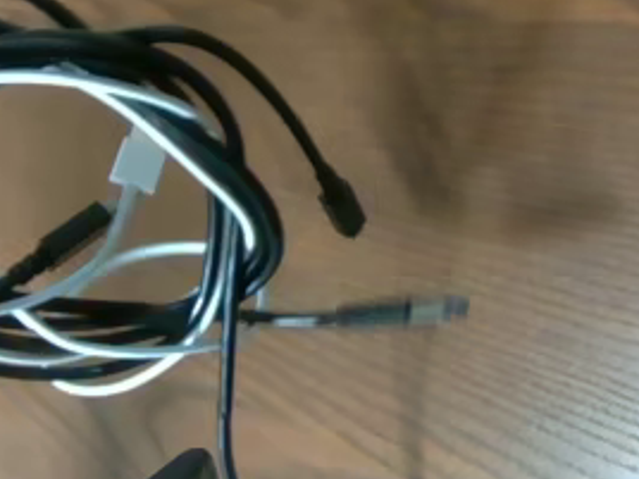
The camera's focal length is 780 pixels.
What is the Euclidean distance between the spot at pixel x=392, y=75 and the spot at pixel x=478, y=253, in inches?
Roughly 3.2 inches

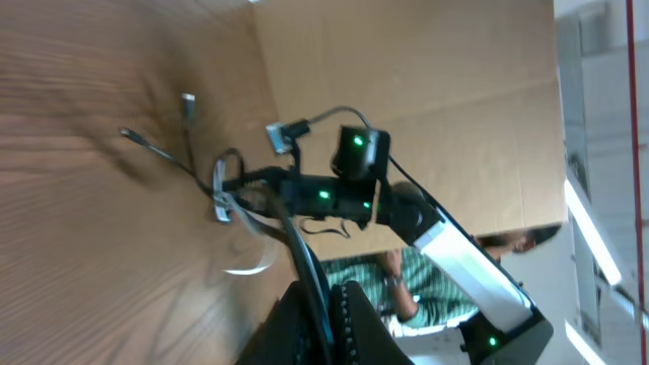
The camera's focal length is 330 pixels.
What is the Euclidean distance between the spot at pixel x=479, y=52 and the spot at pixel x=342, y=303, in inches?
Roughly 38.8 inches

